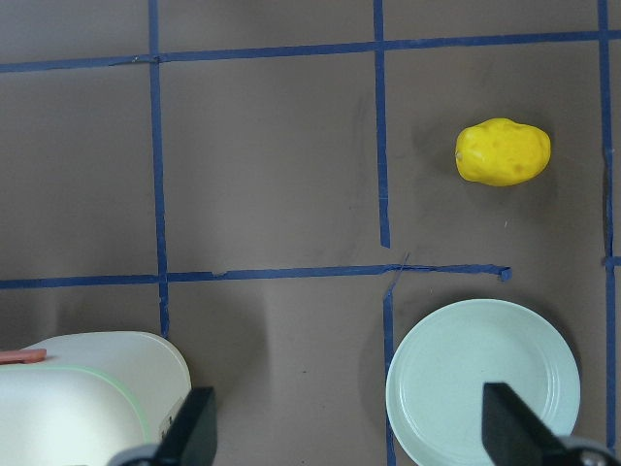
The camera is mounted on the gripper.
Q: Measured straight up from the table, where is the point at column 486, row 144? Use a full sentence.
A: The point at column 486, row 144 is 5.4 centimeters above the table.
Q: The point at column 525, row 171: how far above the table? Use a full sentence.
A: The point at column 525, row 171 is 5.0 centimeters above the table.
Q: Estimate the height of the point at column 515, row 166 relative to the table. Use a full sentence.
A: Measured up from the table, the point at column 515, row 166 is at 5.3 centimeters.
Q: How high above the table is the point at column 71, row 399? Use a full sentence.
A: Measured up from the table, the point at column 71, row 399 is at 17.2 centimeters.
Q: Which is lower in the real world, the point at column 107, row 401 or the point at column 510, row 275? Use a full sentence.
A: The one that's lower is the point at column 510, row 275.
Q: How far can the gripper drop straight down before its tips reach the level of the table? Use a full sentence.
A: The fingertips are 32.9 centimeters off the table.
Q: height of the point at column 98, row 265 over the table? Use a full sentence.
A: Measured up from the table, the point at column 98, row 265 is at 0.0 centimeters.
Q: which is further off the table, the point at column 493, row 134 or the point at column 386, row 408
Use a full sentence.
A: Of the point at column 493, row 134 and the point at column 386, row 408, the point at column 493, row 134 is higher.
